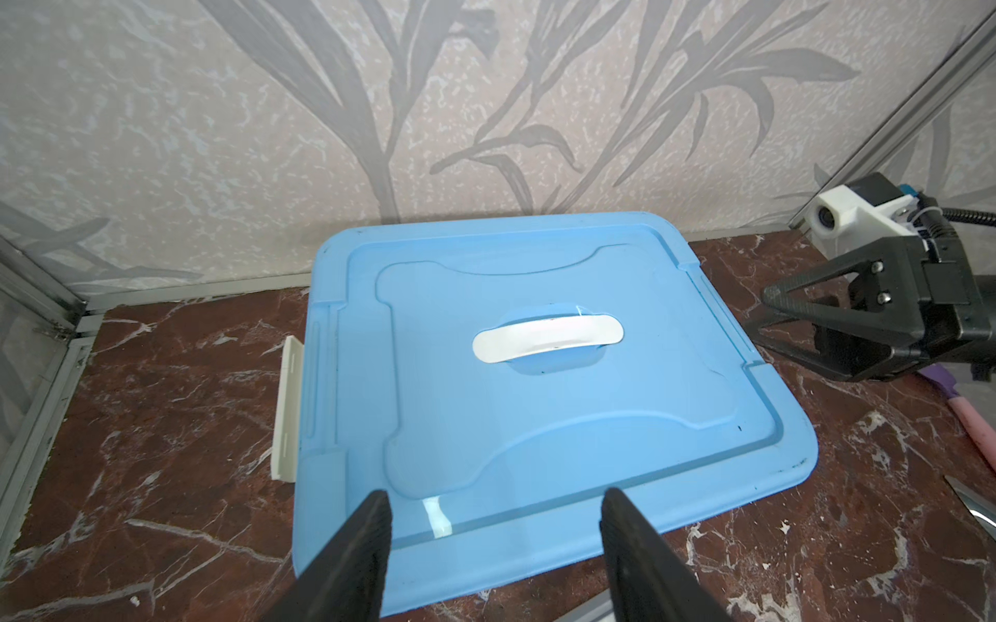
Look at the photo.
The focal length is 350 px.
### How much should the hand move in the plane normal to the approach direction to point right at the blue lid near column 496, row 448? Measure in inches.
Right: 0.1in; down: 2.9in.

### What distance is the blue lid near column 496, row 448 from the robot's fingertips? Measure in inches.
4.5in.

